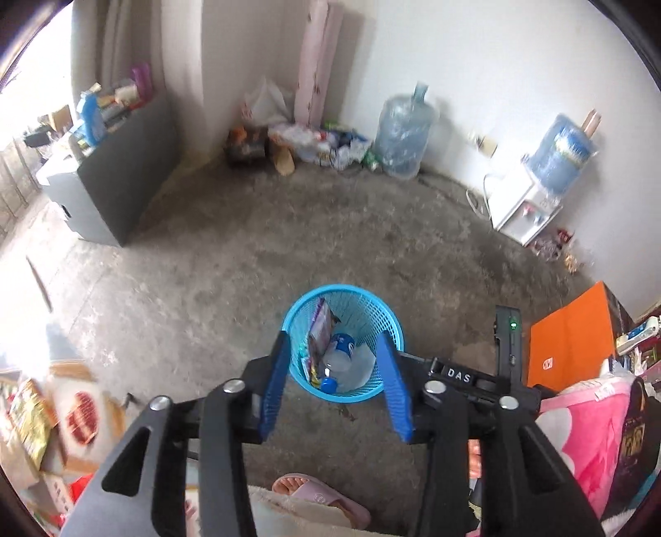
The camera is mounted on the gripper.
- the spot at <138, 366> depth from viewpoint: 0.53 m
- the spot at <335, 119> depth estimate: 1.22 m
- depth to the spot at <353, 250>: 0.87 m
